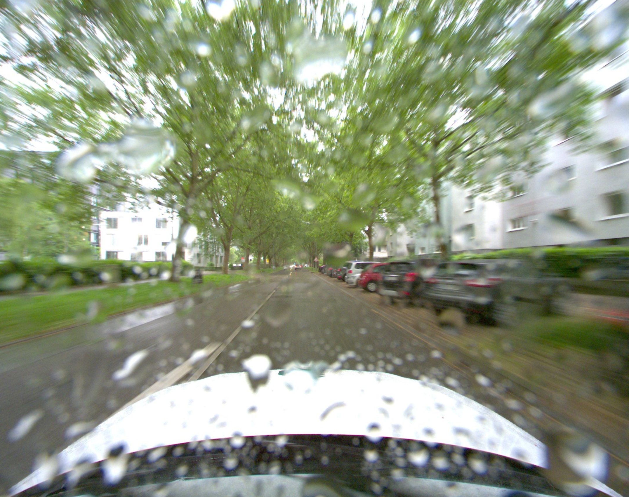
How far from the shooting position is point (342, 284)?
21357 mm

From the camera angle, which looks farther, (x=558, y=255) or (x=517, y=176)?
(x=558, y=255)

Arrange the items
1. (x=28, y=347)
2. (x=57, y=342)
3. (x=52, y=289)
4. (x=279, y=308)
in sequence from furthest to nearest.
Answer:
(x=52, y=289) → (x=279, y=308) → (x=57, y=342) → (x=28, y=347)

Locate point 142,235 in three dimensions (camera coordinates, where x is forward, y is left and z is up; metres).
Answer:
(55.02, 34.76, 2.47)

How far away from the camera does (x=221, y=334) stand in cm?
633

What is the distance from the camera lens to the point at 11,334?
242 inches

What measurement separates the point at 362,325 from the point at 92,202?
21.6 metres

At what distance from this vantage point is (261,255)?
65761 mm

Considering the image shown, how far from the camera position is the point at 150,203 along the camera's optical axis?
19.3 metres

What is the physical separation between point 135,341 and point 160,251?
55.5 meters

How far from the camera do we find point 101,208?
75.9 ft

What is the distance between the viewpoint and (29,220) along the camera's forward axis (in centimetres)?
3385

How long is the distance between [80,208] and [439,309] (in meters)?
26.3

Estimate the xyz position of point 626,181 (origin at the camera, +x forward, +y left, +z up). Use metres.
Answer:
(15.53, -15.74, 3.30)

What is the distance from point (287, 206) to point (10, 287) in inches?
1355

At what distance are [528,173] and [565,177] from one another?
23100 mm

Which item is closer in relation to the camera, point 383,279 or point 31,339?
point 31,339

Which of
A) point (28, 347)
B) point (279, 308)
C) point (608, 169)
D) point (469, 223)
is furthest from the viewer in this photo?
point (469, 223)

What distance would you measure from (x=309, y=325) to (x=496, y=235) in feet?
82.4

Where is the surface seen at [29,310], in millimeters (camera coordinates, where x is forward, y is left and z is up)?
(8517, 9244, -1971)

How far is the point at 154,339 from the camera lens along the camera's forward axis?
236 inches

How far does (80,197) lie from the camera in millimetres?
18639

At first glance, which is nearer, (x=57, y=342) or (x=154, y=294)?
(x=57, y=342)
